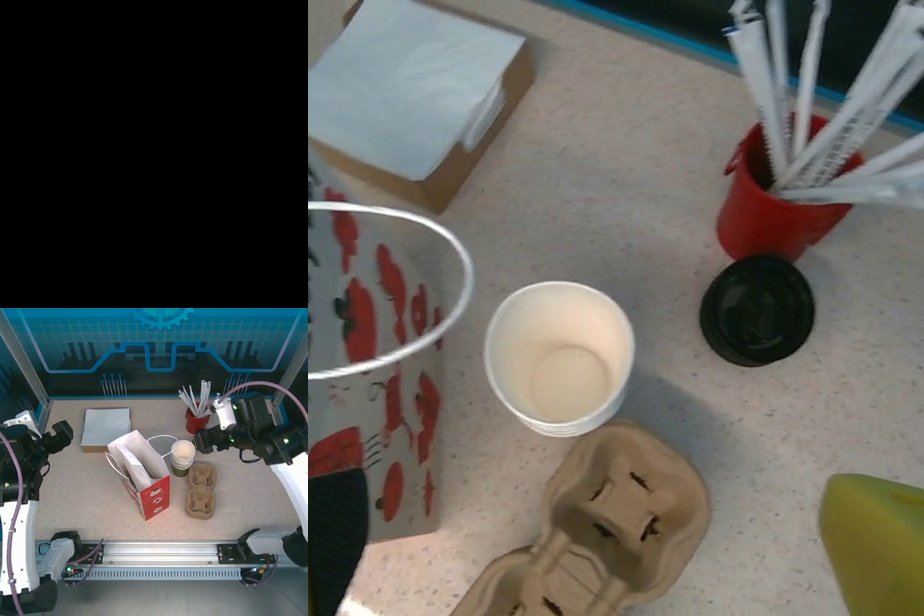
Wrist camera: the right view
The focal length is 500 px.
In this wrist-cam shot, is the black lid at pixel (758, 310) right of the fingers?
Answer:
Yes
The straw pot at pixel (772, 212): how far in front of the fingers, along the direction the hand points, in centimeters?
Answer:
33.4 cm
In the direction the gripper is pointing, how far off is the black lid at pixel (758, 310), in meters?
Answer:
0.315 m
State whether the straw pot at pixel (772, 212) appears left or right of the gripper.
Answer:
Right
